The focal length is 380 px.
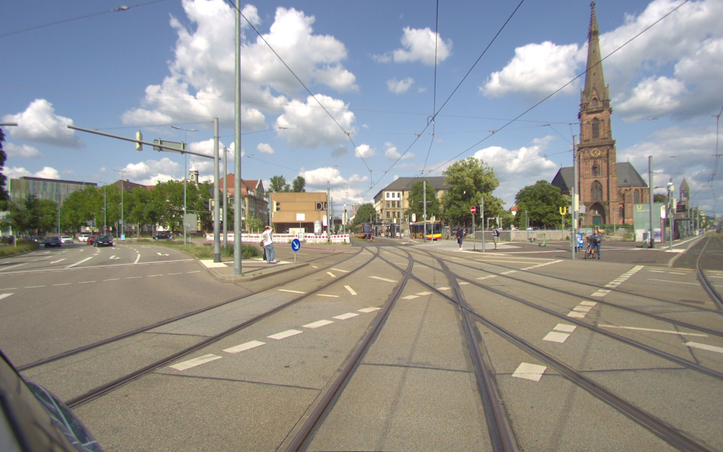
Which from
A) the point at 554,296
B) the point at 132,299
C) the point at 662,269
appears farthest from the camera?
the point at 662,269

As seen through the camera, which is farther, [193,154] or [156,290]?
[193,154]

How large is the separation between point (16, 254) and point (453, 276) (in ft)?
130

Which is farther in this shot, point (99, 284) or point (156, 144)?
point (156, 144)

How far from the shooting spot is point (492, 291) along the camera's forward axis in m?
9.42

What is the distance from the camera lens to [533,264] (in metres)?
17.3

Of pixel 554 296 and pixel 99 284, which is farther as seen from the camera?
pixel 99 284

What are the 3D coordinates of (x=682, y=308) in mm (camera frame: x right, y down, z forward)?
(6141, 1534, 7069)

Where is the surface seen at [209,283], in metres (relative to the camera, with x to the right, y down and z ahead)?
(-4.70, 1.82, 12.07)

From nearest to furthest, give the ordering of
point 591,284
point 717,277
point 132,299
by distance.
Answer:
point 132,299 → point 591,284 → point 717,277

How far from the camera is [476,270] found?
1488 centimetres

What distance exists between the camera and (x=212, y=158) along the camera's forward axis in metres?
19.2

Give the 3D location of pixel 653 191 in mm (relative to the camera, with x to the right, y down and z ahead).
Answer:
(24071, -2609, 30376)

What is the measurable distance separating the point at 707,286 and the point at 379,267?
10715 mm

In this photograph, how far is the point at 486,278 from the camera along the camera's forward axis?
12.2 metres

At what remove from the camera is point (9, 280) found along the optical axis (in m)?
14.8

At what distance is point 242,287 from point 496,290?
690 centimetres

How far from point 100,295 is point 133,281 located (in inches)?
121

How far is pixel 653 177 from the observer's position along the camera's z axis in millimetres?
30407

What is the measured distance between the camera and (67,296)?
10.4m

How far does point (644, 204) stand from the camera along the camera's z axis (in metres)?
41.4

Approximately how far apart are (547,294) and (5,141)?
2395 inches

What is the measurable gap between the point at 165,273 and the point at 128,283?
2.93m
